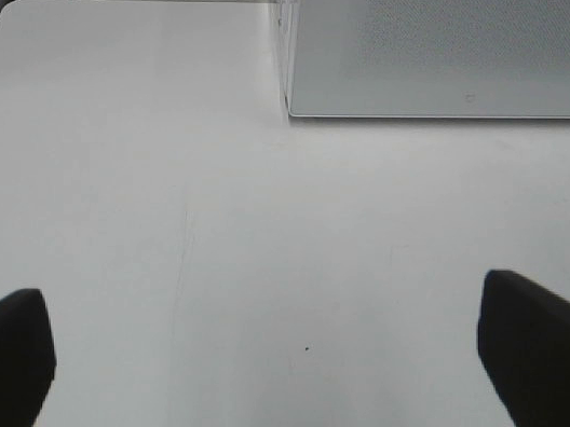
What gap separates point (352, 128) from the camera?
524mm

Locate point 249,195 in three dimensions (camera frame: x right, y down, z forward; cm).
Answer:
(-3.1, -1.6, 46.9)

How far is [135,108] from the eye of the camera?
543 mm

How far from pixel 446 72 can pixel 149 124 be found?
0.939 ft

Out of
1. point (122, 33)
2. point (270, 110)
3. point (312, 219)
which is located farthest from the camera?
point (122, 33)

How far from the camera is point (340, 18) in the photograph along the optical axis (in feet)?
1.397

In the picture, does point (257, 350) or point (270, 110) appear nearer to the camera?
point (257, 350)

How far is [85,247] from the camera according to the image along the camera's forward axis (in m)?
0.431

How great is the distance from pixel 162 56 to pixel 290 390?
40.8cm

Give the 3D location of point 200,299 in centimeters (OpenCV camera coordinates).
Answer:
(-6.4, 6.5, 40.4)

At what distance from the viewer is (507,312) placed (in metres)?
0.111

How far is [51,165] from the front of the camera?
490 millimetres

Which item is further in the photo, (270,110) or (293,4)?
(270,110)

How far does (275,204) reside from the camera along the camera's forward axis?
0.463 metres

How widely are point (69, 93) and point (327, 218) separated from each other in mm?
313

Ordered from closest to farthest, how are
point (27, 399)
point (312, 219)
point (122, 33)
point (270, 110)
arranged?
point (27, 399) < point (312, 219) < point (270, 110) < point (122, 33)

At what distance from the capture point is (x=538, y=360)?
10.3 cm

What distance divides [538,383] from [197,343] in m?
0.305

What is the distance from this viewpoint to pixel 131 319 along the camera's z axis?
391 millimetres

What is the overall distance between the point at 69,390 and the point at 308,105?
0.307 meters

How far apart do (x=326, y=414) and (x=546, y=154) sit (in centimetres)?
32.0

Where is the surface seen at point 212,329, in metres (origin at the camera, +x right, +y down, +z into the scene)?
(-0.053, 0.084, 0.388)
